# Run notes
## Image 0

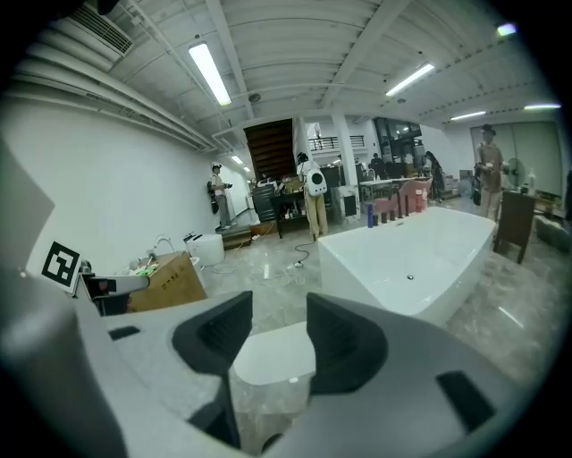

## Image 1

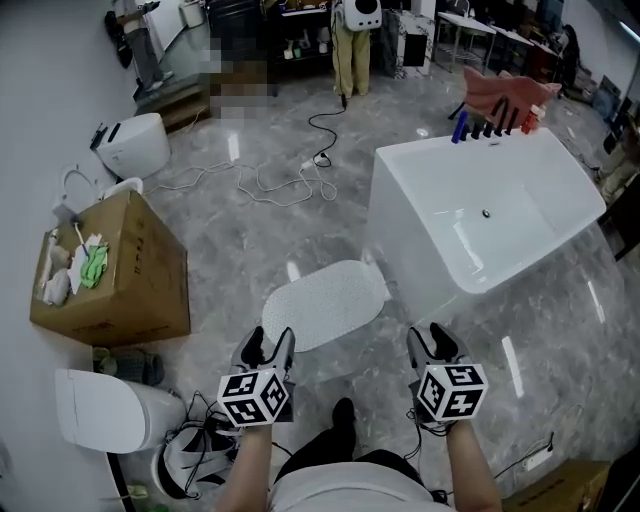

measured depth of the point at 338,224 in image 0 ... 2.85m
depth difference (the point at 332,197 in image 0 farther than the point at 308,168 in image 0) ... 0.82m
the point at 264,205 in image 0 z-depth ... 3.11m
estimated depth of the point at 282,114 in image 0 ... 2.44m
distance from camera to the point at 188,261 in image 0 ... 1.08m
